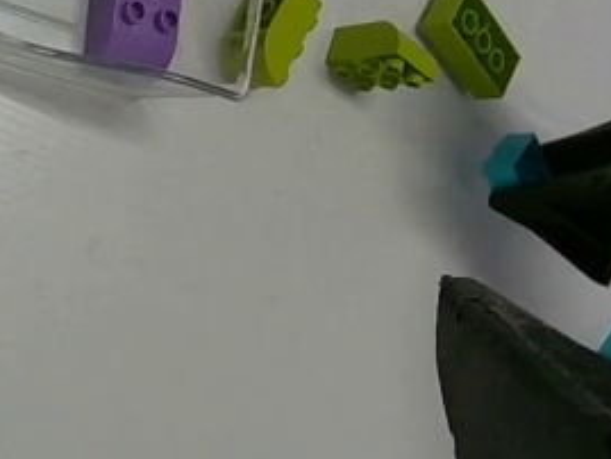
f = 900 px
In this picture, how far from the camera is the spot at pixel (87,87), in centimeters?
35.8 centimeters

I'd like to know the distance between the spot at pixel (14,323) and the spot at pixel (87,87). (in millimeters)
100 millimeters

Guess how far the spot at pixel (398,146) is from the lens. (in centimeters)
49.5 centimeters

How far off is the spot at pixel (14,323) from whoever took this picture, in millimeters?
342 millimeters

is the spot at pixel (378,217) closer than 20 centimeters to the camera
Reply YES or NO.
NO

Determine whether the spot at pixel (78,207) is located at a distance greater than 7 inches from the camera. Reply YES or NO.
YES

